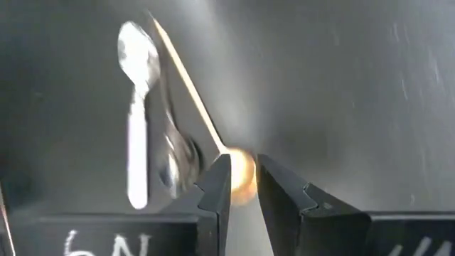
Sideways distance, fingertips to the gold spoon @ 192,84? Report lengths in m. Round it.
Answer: left by 0.04 m
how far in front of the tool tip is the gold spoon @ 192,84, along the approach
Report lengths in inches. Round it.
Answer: 5 in
